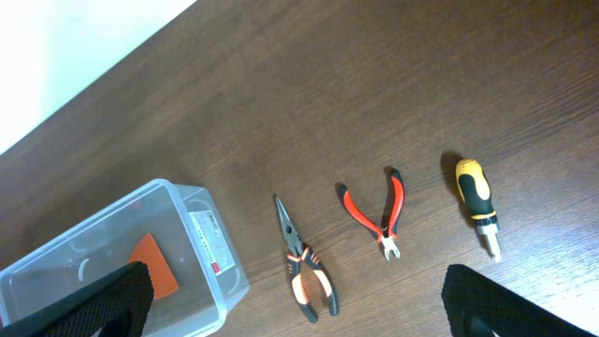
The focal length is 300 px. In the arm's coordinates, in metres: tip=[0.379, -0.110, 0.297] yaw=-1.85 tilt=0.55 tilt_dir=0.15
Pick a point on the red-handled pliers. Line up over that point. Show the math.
Red-handled pliers: pixel (386, 233)
Going straight down, the gripper lands at: (356, 210)
Offset right in the picture ≈ 0.035 m
Offset up in the picture ≈ -0.027 m
Picture right, in the arm's axes = (cos(yaw), sin(yaw)) = (cos(-1.85), sin(-1.85)) = (-0.276, -0.961)
Picture up, in the arm's axes = (-sin(yaw), cos(yaw)) = (0.961, -0.276)
Move = offset right · picture right + offset up · picture up = 0.035 · (-0.276, -0.961) + (-0.027) · (0.961, -0.276) = (-0.036, -0.026) m
New position = tip + move = (0.379, -0.110) + (-0.036, -0.026) = (0.343, -0.136) m
Distance to move = √((-0.036)² + (-0.026)²) = 0.044 m
Already lined up (within 0.02 m)? 0.044 ≥ 0.02, so no
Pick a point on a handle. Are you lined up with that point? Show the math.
Handle: pixel (473, 183)
Going straight down, the gripper lands at: (356, 210)
Offset right in the picture ≈ 0.127 m
Offset up in the picture ≈ 0.032 m
Picture right, in the arm's axes = (cos(yaw), sin(yaw)) = (cos(-1.85), sin(-1.85)) = (-0.276, -0.961)
Picture up, in the arm's axes = (-sin(yaw), cos(yaw)) = (0.961, -0.276)
Move = offset right · picture right + offset up · picture up = 0.127 · (-0.276, -0.961) + 0.032 · (0.961, -0.276) = (-0.004, -0.131) m
New position = tip + move = (0.379, -0.110) + (-0.004, -0.131) = (0.375, -0.241) m
Distance to move = √((-0.004)² + (-0.131)²) = 0.131 m
Lined up (within 0.02 m)? 0.131 ≥ 0.02, so no
